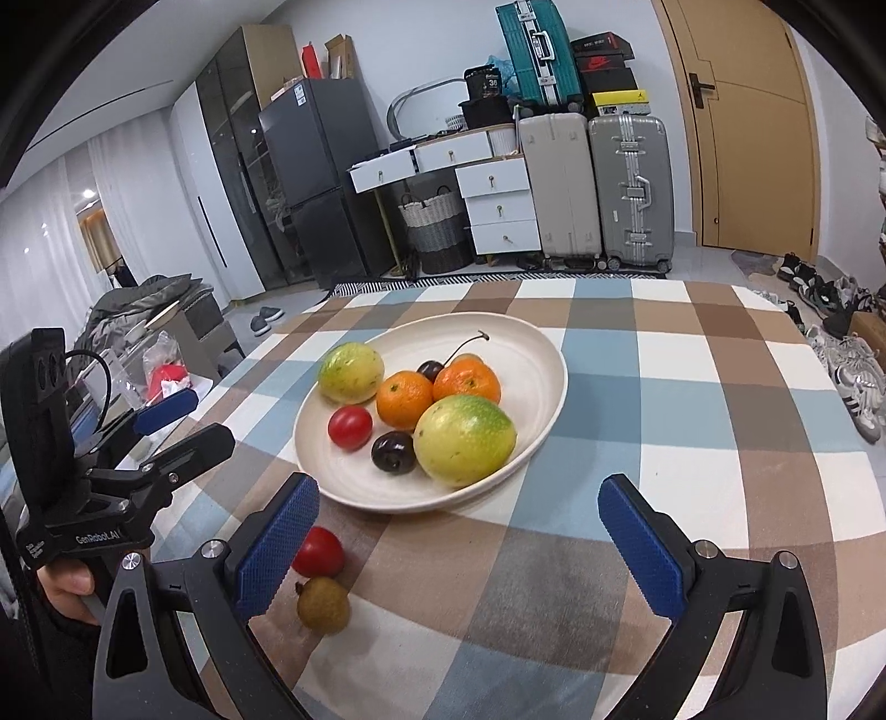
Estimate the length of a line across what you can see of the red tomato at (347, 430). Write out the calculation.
Actual size ≈ 3.3 cm
Edge pixels: (334, 444), (368, 410)
Apparent size = sqrt((368 - 334)^2 + (444 - 410)^2) = 48 px
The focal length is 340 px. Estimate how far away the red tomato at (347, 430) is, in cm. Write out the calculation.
Distance from the camera = focal length * actual size / apparent size = 340 * 3.3 / 48 = 23.4 cm
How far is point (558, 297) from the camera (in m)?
0.35
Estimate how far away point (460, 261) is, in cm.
182.9
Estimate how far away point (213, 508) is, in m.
0.21
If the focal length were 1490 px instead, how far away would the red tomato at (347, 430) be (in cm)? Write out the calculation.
Distance from the camera = focal length * actual size / apparent size = 1490 * 3.3 / 48 = 102.4 cm
